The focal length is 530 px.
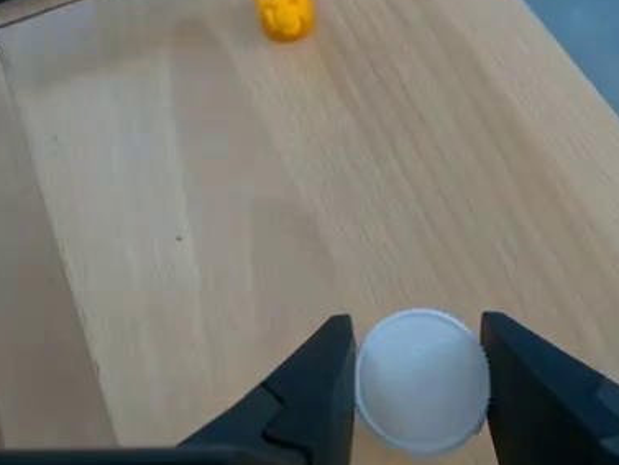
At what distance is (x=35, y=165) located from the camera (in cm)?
19.8

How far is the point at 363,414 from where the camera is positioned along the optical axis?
0.307ft

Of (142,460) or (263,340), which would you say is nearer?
(142,460)

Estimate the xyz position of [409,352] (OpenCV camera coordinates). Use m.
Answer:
(0.019, 0.022, 0.097)

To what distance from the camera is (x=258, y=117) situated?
0.198 meters

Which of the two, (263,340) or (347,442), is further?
(263,340)

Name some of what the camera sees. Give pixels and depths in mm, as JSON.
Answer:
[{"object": "small white-capped medicine bottle", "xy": [421, 380], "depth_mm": 94}]

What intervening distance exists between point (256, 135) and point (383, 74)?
5.2 centimetres

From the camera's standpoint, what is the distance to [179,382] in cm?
16.1

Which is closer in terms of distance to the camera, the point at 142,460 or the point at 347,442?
the point at 142,460

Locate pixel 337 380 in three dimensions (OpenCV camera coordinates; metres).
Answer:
(0.004, 0.022, 0.077)

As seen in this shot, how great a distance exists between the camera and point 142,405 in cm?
16.0

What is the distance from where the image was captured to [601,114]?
0.181 m

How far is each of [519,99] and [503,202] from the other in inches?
1.70

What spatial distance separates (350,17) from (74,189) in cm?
12.1

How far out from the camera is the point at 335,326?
10.0 cm

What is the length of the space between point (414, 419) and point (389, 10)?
0.170 meters

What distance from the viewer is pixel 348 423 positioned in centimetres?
8.9
